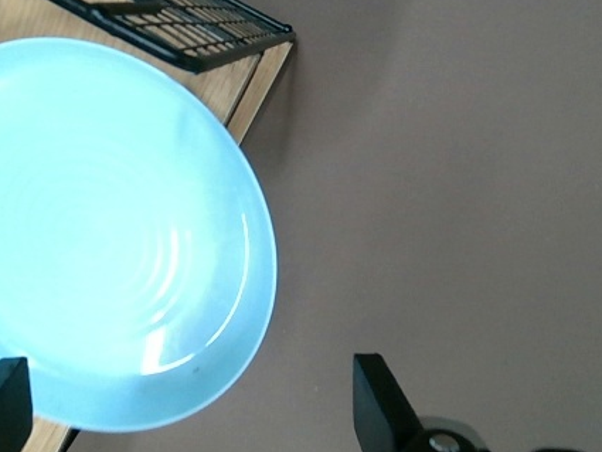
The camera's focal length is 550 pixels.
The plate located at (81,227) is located 4.4 inches from the end effector's fingertips.
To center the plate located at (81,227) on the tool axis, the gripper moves 2.2 inches to the left and 0.8 inches up.
